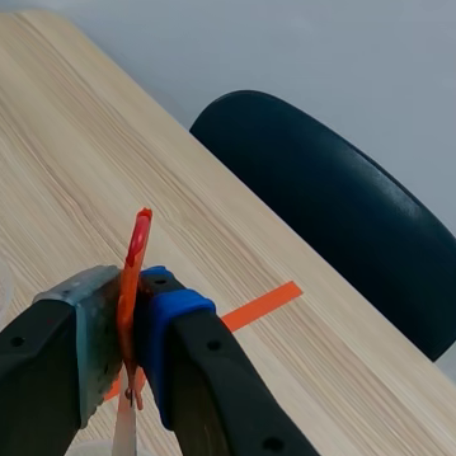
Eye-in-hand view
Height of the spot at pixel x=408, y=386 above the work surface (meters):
0.000
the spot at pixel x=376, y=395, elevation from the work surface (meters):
0.000
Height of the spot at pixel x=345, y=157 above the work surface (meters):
0.066
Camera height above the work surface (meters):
0.386
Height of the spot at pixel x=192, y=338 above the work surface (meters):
0.310
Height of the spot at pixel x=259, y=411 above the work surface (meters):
0.323
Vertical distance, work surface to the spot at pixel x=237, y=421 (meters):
0.324
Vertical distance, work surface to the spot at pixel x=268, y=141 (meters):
0.037
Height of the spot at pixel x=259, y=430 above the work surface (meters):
0.325
